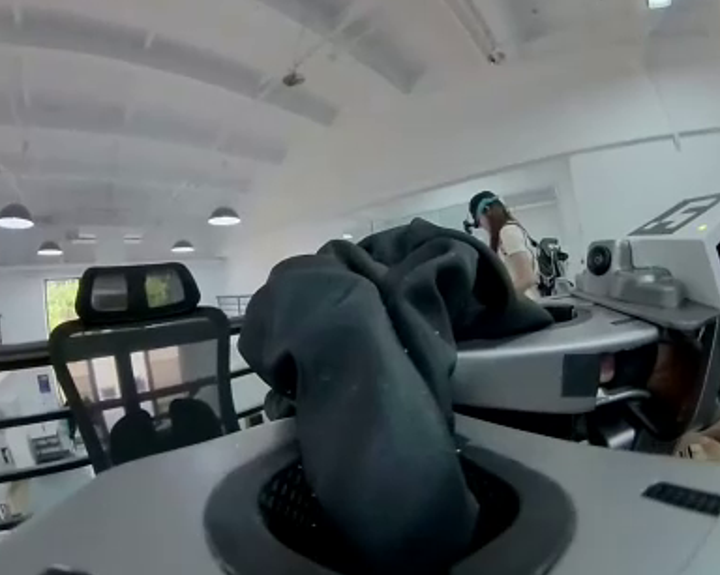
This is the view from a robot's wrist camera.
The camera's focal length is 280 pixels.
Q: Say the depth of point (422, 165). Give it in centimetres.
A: About 331.9 centimetres.
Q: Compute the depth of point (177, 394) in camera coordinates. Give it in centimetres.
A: About 77.0 centimetres.
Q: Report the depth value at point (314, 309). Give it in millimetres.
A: About 92 millimetres.
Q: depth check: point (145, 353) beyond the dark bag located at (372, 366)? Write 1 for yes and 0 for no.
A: 1
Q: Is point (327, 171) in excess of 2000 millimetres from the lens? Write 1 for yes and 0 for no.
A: 1
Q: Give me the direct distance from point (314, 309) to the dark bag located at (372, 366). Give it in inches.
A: About 1.1 inches.
